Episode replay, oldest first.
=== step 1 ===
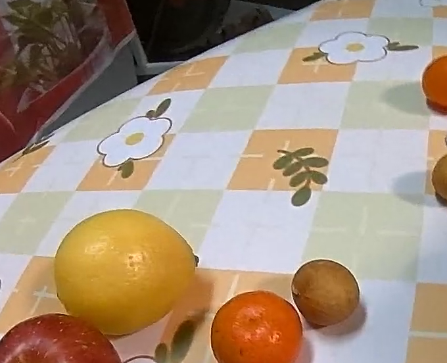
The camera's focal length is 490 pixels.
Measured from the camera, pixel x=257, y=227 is 25.5 cm away.
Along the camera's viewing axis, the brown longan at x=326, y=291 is 18.9 cm out.
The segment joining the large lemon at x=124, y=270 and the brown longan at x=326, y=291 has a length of 8.3 cm.
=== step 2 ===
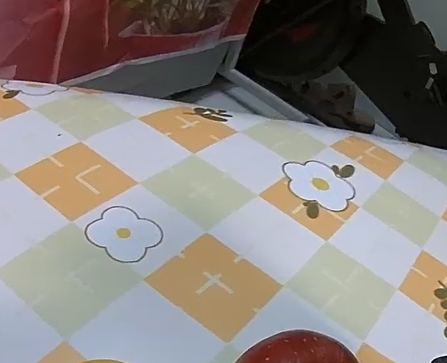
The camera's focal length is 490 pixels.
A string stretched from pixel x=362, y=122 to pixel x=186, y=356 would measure 123.3 cm.
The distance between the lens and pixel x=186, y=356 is 22.2 cm.
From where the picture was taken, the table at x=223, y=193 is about 32.3 cm away.
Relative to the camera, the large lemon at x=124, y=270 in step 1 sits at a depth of 20.0 cm.
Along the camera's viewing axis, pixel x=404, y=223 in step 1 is 23.1 cm out.
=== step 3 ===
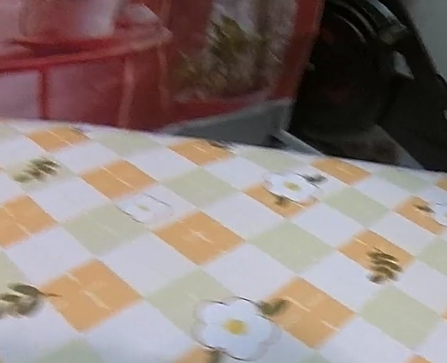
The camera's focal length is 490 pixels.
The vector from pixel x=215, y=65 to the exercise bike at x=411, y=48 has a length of 55.0 cm.
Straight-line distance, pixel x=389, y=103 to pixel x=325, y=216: 104.1 cm.
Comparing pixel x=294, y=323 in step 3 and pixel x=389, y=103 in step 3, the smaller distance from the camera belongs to pixel x=294, y=323 in step 3.
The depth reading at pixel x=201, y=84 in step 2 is 129.5 cm.
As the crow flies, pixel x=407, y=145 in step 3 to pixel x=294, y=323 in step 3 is 118.6 cm.
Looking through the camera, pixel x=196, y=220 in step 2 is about 29.6 cm away.
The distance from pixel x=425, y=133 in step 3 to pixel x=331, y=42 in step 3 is 39.0 cm.
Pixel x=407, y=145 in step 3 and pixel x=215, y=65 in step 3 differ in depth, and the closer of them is pixel x=215, y=65 in step 3.
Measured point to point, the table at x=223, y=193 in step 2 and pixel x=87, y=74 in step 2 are 70.9 cm apart.
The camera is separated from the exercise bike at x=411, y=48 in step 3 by 127.9 cm.
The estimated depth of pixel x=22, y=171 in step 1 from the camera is 36.7 cm.
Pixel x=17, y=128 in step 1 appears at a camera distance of 95.5 cm.
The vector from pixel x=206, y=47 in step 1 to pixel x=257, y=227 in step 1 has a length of 120.5 cm.
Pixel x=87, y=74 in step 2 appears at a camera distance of 93.8 cm.
